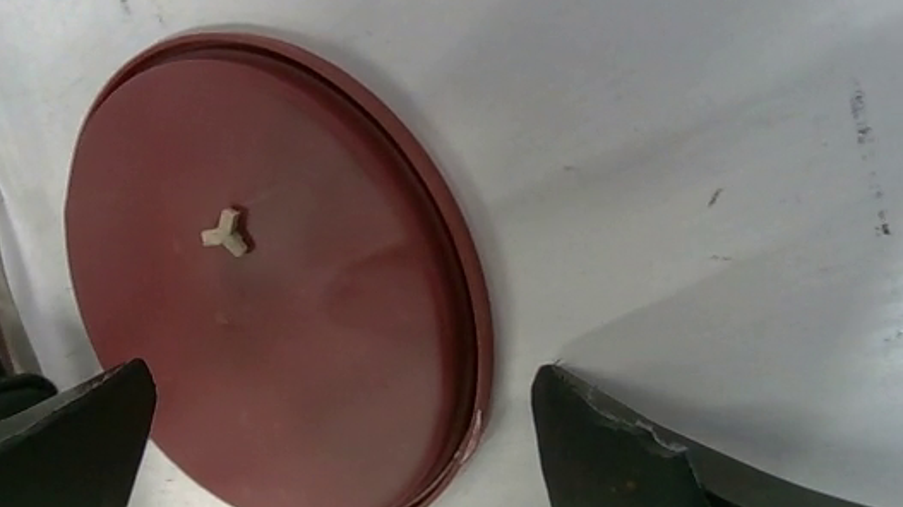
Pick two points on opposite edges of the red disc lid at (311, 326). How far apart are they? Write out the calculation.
Physical size ≈ 13.5 cm
Endpoints: (130, 63), (429, 498)
Apparent size = √((429 − 130)² + (498 − 63)²) = 528 px
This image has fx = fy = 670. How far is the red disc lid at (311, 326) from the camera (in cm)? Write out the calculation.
Depth = focal length × physical size / apparent size = 670 × 13.5 / 528 = 17.1 cm
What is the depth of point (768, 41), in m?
0.11
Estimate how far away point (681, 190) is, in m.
0.12
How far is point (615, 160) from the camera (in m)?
0.13
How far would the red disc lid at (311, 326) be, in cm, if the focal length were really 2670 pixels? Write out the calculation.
Depth = focal length × physical size / apparent size = 2670 × 13.5 / 528 = 68.3 cm
